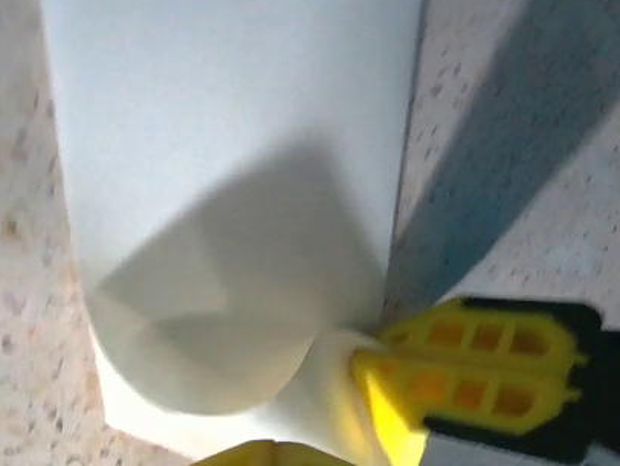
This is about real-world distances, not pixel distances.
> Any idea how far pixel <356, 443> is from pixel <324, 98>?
about 9.9 cm
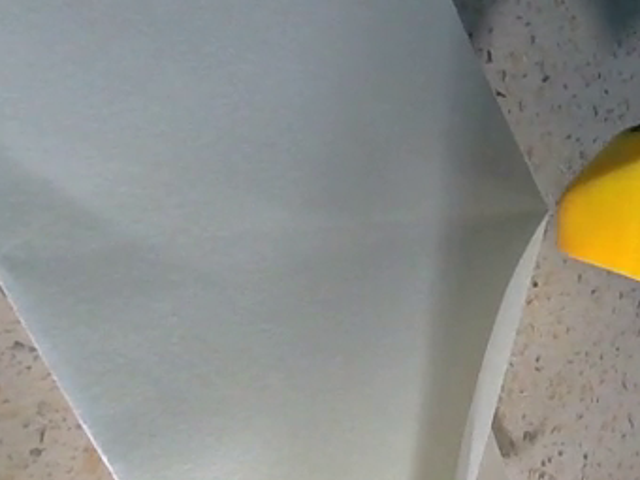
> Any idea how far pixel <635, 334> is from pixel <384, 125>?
about 12.8 cm
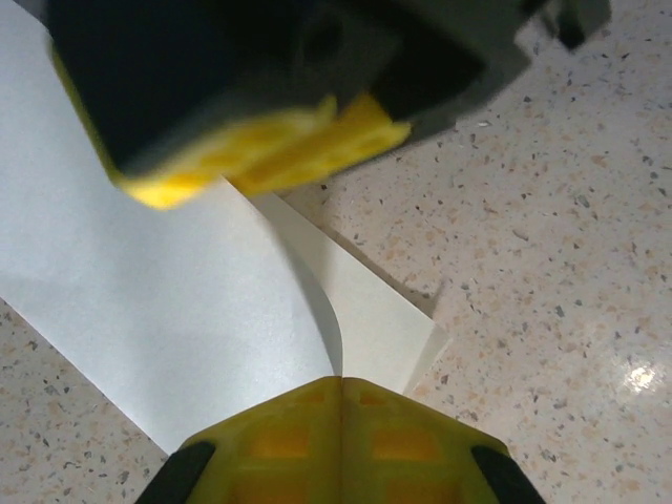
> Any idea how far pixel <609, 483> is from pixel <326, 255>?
about 12.3 cm
